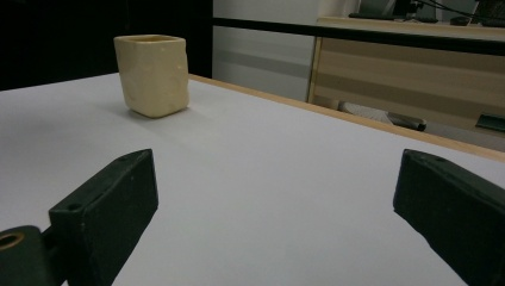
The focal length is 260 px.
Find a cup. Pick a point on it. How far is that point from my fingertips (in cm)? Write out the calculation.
Where the fingertips would meet: at (272, 157), depth ≈ 11.2 cm
Cup: at (151, 56), depth ≈ 34.6 cm
Forward = object depth − fingertip depth = 34.6 − 11.2 = 23.4 cm
Right of the fingertips ≈ -14.3 cm
Down from the fingertips ≈ -12.2 cm
Total distance = √(forward² + right² + down²) = √(23.4² + (-14.3)² + (-12.2)²) = 30.0 cm
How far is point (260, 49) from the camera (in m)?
1.607
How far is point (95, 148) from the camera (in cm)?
30.5
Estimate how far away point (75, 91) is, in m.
0.495
